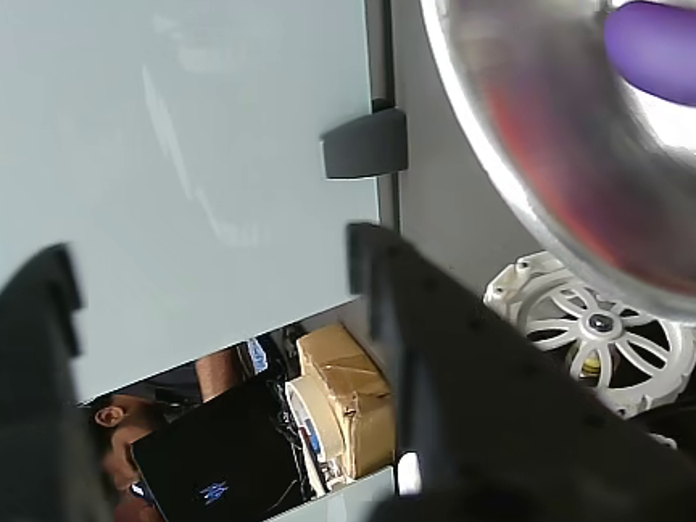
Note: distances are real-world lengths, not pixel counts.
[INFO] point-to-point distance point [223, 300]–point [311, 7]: 9.9 in
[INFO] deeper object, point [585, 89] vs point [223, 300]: point [223, 300]
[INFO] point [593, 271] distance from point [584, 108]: 3.5 in
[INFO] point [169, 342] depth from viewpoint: 22.6 in
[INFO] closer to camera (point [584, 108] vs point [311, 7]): point [584, 108]
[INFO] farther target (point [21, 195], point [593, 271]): point [21, 195]
